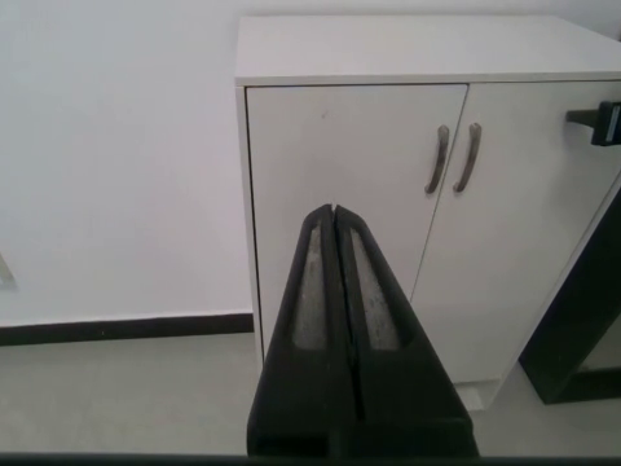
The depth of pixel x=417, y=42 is 20.5 inches.
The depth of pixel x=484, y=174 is 20.4 inches.
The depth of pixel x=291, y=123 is 17.1 inches.
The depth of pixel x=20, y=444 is 32.1 inches.
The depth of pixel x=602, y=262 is 29.1 inches.
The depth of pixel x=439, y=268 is 24.2 inches.
